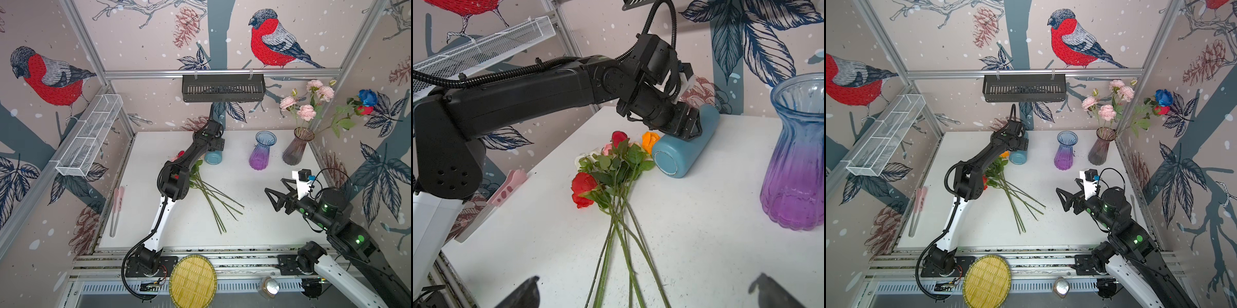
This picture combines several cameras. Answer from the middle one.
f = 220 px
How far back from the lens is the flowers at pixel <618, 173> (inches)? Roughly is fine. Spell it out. twenty-two inches
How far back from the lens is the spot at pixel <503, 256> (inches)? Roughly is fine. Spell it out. twenty-two inches
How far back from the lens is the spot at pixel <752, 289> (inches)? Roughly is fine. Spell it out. twelve inches
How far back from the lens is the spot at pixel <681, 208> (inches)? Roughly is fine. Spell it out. eighteen inches
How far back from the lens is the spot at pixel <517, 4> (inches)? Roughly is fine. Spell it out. thirty-one inches
